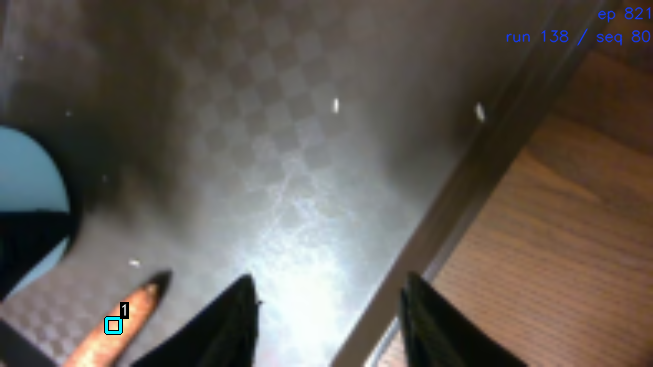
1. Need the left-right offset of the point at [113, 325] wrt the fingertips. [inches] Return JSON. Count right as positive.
{"right_in": -5.0}
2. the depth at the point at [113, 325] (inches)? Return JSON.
{"value_in": 7.7}
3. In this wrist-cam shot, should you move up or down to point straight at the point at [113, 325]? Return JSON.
{"value": "down"}
